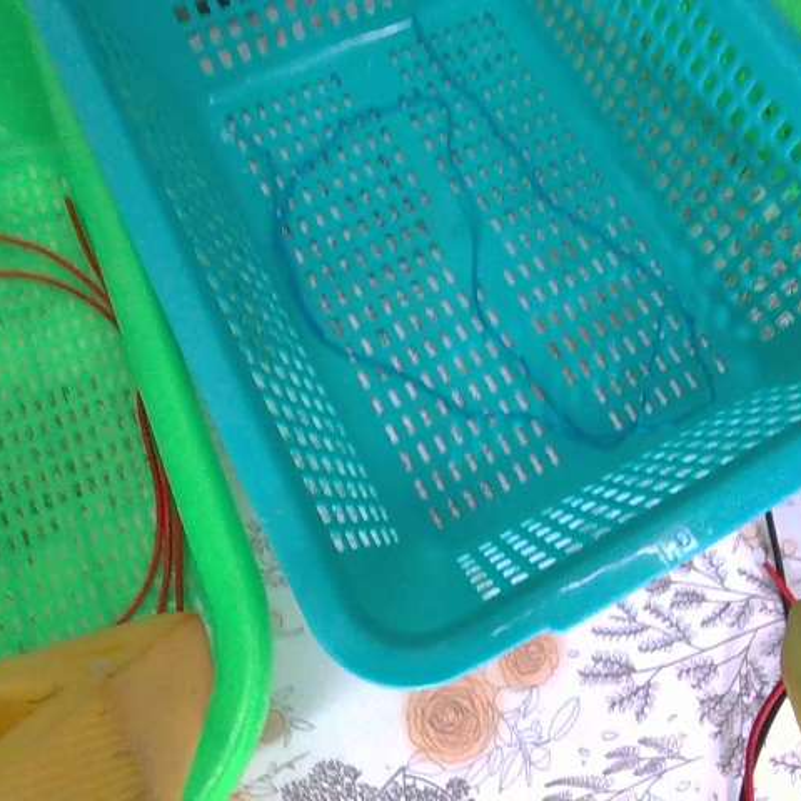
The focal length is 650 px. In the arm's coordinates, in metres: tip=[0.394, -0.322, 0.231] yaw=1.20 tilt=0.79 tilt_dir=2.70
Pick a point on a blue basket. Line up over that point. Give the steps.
Blue basket: pixel (644, 501)
Spot straight below the gripper: (470, 633)
Offset right in the picture ≈ 0.062 m
Offset up in the picture ≈ 0.042 m
Picture right, in the arm's axes = (cos(yaw), sin(yaw)) = (cos(1.20), sin(1.20)) = (0.362, 0.932)
Picture up, in the arm's axes = (-sin(yaw), cos(yaw)) = (-0.932, 0.362)
Move = offset right · picture right + offset up · picture up = 0.062 · (0.362, 0.932) + 0.042 · (-0.932, 0.362) = (-0.017, 0.073) m
New position = tip + move = (0.394, -0.322) + (-0.017, 0.073) = (0.377, -0.249) m
Length of the move = √((-0.017)² + 0.073²) = 0.075 m
Lined up already (within 0.02 m)? 0.075 ≥ 0.02, so no
